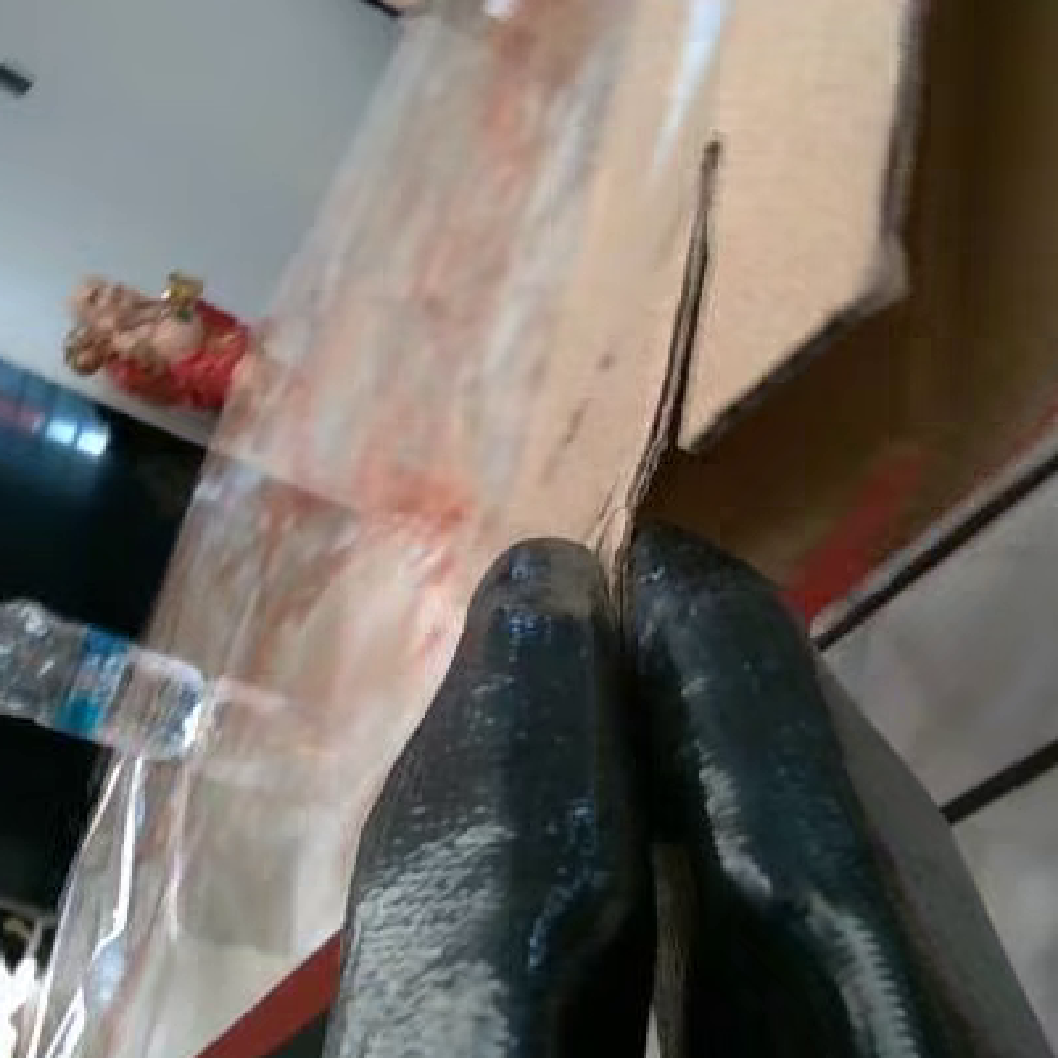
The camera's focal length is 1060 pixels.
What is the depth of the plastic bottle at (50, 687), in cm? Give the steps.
Real span ≈ 5.6 cm
Opposite edges: (40, 724), (71, 620)
Span in pixels = sqrt((71 - 40)^2 + (724 - 620)^2) = 109 px
Distance = focal length * real span / span in pixels = 1060 * 5.6 / 109 = 54.5 cm
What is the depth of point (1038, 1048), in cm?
6.4
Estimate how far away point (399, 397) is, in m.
0.407
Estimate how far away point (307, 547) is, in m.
0.466
